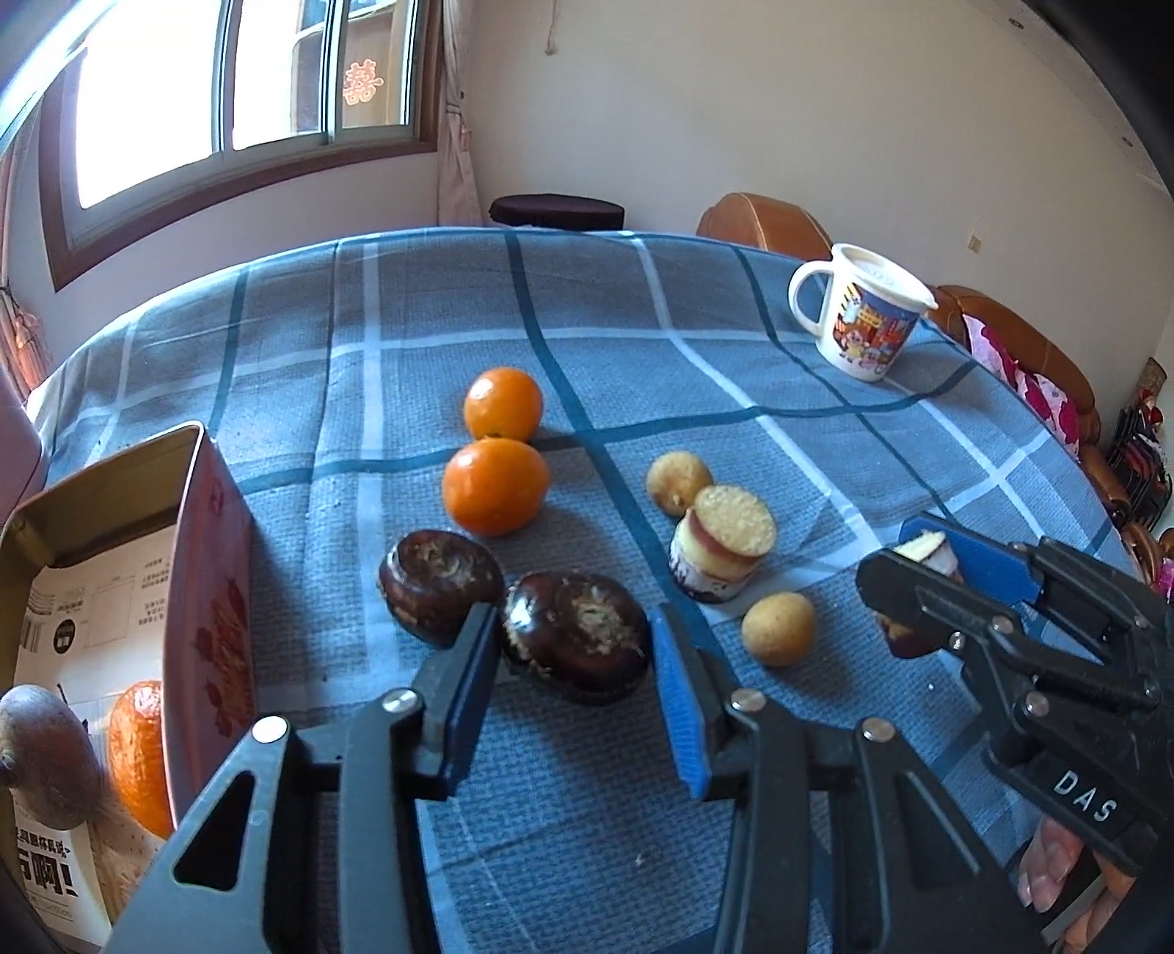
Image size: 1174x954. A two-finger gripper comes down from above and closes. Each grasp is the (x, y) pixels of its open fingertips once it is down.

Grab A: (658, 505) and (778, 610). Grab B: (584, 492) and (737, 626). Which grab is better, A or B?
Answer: A

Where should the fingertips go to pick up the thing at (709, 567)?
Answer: [[646, 495], [792, 619]]

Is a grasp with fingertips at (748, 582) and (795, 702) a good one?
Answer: No

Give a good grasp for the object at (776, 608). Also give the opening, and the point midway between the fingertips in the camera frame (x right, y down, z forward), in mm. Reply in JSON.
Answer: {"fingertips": [[699, 638], [833, 638]], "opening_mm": 56, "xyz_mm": [70, 48, 142]}

